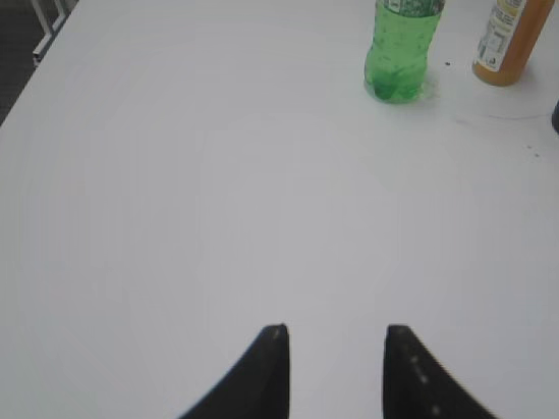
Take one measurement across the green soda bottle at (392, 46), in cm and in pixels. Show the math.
Actual size ≈ 4.8 cm
Edges: (373, 43), (427, 53)
Size in pixels = √((427 - 373)² + (53 - 43)²) = 55 px
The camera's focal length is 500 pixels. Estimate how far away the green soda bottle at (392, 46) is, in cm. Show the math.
Depth = focal length × actual size / size in pixels = 500 × 4.8 / 55 = 43.6 cm
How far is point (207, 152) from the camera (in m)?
0.420
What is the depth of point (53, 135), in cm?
41.7
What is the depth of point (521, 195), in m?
0.415
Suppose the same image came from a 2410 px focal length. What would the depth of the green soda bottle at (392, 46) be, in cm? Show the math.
Depth = focal length × actual size / size in pixels = 2410 × 4.8 / 55 = 210.3 cm
